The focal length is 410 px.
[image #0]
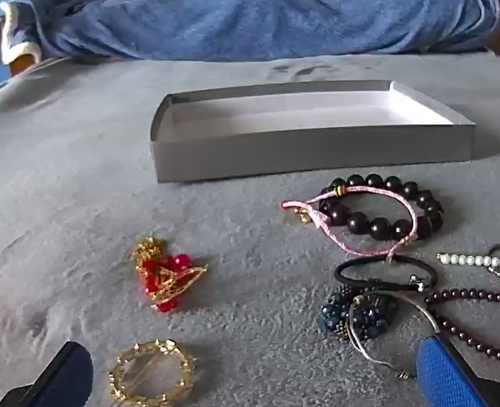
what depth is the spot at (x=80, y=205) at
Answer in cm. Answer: 31.1 centimetres
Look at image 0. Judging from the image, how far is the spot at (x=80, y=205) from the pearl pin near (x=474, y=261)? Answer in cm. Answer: 29.3 centimetres
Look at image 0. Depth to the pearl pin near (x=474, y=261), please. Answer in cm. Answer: 21.9 centimetres
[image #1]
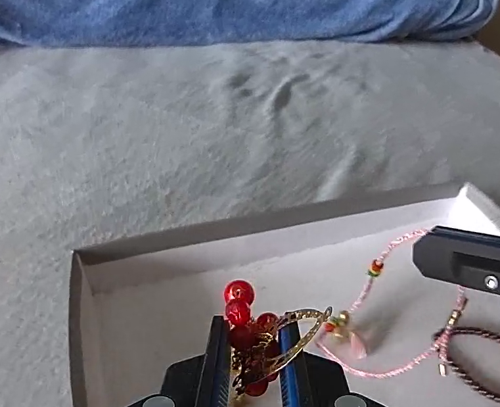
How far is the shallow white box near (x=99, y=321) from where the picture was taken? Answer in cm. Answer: 21.3 centimetres
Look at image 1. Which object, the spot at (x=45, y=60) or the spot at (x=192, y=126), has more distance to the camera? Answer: The spot at (x=45, y=60)
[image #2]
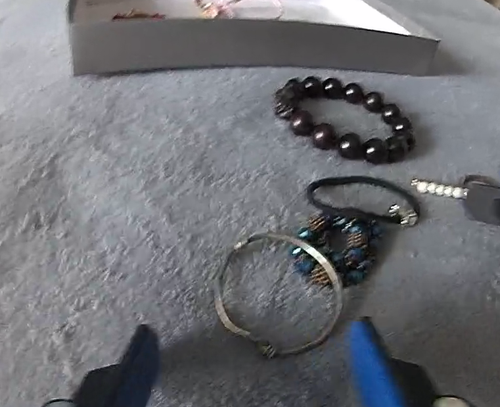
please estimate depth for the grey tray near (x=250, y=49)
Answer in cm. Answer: 26.3 centimetres
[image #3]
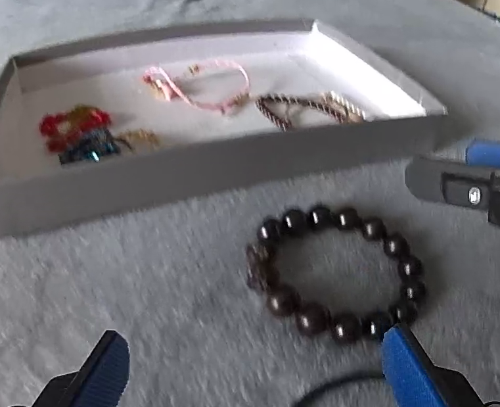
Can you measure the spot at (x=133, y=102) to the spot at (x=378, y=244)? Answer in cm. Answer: 20.5 centimetres
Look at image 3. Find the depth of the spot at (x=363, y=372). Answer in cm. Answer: 15.0 centimetres
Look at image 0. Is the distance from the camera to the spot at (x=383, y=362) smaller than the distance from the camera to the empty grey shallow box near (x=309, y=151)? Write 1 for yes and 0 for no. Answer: 1
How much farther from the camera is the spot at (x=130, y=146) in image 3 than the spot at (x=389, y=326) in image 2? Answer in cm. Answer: 9.1 centimetres
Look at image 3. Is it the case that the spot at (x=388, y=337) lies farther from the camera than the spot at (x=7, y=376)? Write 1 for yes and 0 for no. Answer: 0
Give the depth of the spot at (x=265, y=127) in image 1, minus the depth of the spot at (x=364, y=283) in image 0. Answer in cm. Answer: 20.0 centimetres
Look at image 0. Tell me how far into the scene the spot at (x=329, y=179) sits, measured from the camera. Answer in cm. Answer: 32.0 centimetres
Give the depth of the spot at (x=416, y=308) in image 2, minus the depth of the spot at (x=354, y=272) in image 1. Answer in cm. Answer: -10.6 centimetres
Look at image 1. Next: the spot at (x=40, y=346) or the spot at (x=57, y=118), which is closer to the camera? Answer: The spot at (x=40, y=346)
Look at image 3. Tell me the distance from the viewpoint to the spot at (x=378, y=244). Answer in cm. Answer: 20.7 centimetres
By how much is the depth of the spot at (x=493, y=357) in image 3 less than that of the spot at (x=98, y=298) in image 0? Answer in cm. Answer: 5.9 centimetres
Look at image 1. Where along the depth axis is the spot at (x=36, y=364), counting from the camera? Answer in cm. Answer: 18.8 centimetres
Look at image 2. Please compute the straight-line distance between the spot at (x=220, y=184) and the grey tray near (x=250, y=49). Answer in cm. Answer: 12.4 centimetres
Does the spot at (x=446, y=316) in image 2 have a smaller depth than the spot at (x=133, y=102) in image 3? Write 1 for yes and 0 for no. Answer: 1
